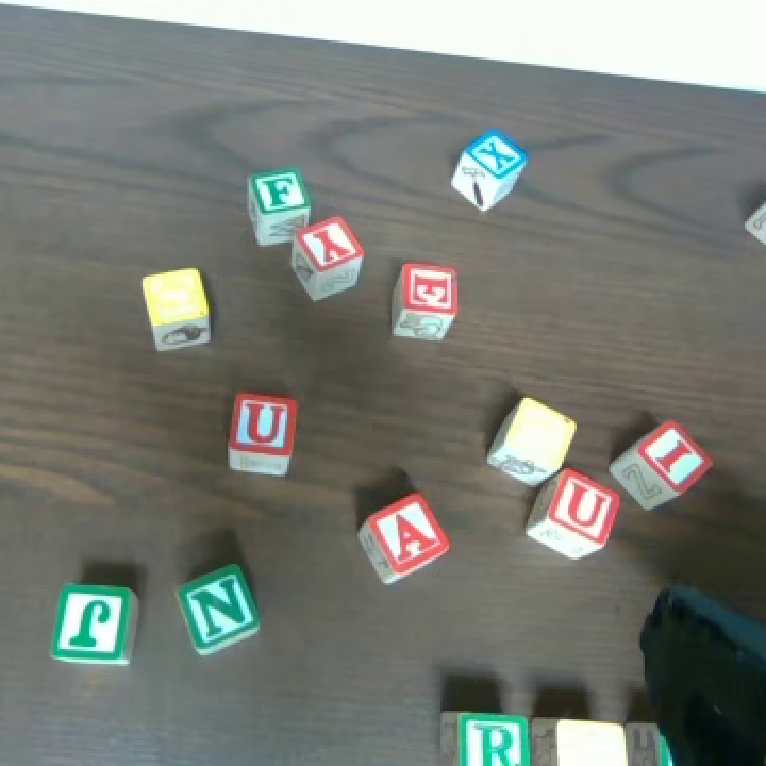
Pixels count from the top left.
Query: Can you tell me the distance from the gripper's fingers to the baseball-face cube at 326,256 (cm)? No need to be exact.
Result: 30cm away.
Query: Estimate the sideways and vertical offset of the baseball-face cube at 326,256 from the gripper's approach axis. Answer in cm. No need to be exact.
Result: The gripper should go 1cm right and 3cm down.
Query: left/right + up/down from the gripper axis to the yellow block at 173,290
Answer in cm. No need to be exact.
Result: It's 7cm left and 4cm down in the gripper's frame.
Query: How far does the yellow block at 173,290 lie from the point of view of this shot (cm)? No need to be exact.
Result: Approximately 36cm.
